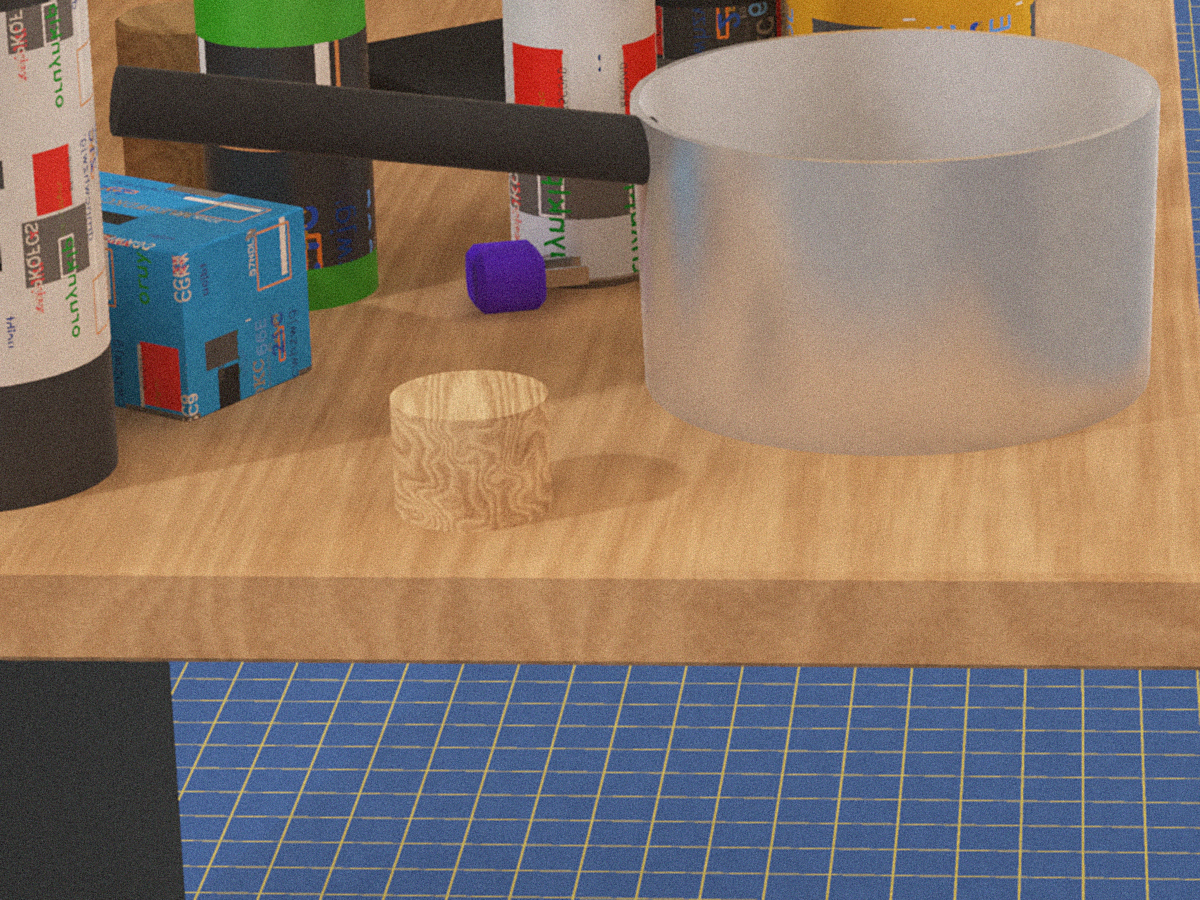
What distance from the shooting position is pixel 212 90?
1.397m

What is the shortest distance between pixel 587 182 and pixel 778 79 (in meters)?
0.082

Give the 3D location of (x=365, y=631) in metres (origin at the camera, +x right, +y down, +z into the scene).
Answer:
(-0.069, 0.053, 1.336)

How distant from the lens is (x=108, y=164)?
5.787 feet

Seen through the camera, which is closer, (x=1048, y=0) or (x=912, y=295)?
(x=912, y=295)

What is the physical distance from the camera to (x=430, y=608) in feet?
4.369

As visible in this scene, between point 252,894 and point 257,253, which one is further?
point 252,894

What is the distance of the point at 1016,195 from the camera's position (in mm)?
1388

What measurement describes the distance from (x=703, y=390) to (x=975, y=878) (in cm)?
193.2

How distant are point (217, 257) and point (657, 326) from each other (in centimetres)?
14.3

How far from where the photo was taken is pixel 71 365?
1.389 m

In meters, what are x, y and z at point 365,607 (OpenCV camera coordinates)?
(-0.069, 0.046, 1.334)

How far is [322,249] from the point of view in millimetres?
1568

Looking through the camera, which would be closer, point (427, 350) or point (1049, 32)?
point (427, 350)

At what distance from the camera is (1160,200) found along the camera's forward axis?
5.483 feet

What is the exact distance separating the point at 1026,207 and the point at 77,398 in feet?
0.974

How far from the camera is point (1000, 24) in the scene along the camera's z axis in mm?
1571
